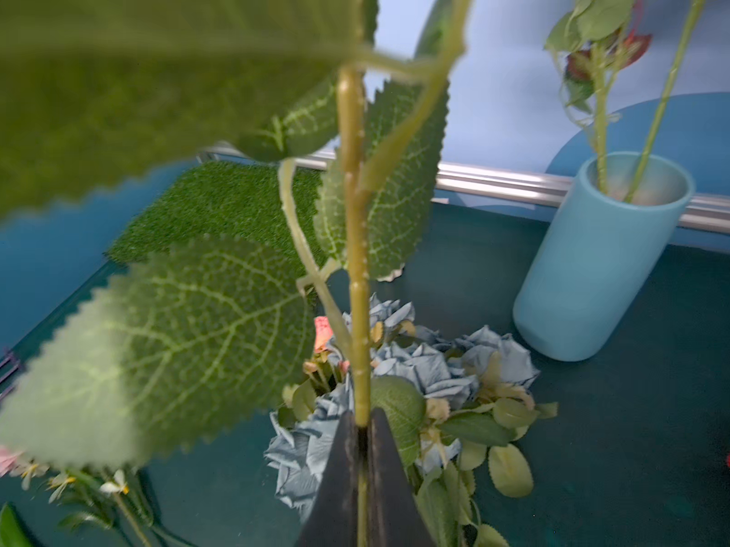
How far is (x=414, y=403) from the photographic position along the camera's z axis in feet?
0.786

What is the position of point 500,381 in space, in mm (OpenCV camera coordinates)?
(135, 99, 315)

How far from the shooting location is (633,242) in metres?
0.244

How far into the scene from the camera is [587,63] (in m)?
0.229

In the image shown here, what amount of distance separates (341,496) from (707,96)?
0.518 metres

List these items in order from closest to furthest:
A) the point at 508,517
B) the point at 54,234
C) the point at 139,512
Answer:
the point at 508,517
the point at 139,512
the point at 54,234

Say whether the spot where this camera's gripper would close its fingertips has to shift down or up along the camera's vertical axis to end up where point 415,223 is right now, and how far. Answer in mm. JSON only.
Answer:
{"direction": "up", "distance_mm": 61}

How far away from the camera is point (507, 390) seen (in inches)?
12.37

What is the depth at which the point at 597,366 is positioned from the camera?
0.377 m

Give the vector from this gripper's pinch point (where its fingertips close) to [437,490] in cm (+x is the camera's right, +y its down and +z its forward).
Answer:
(6.5, 13.0, 18.1)

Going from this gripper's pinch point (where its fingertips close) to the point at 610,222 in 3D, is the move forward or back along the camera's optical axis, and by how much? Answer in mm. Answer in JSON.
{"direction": "forward", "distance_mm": 145}

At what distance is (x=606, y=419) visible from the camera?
0.344m

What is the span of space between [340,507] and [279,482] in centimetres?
25.5

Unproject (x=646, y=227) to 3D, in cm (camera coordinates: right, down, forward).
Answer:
(21.1, -3.3, 23.5)

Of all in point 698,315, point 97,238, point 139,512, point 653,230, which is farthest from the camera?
point 97,238

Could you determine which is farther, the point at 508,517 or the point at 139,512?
the point at 139,512

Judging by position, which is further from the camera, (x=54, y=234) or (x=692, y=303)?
(x=54, y=234)

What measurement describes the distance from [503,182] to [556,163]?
7.3cm

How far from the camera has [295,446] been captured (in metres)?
0.296

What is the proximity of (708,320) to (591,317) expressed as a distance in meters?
0.221

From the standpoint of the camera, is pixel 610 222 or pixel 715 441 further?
pixel 715 441

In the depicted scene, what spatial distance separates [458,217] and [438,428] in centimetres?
39.6

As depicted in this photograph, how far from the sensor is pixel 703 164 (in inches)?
14.84

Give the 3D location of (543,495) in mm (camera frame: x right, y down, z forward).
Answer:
(172, 200, 313)

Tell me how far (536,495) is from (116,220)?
823 mm

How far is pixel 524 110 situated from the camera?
417 mm

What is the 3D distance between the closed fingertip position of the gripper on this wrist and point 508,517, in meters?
0.302
